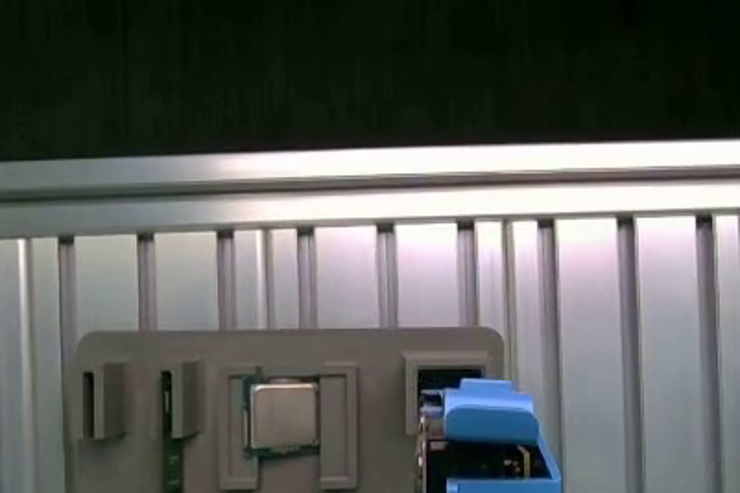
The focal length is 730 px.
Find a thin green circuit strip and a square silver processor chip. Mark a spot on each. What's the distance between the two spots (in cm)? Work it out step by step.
Thin green circuit strip: at (172, 445), depth ≈ 33.6 cm
Square silver processor chip: at (283, 408), depth ≈ 34.1 cm
Gap in the image plane ≈ 5.3 cm
Depth gap = 34.1 − 33.6 = 0.5 cm
Total distance = √(gap in the image plane² + depth gap²) = √(5.3² + 0.5²) = 5.3 cm
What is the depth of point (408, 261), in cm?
36.0
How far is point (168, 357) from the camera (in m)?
0.349
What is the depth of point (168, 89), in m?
1.174
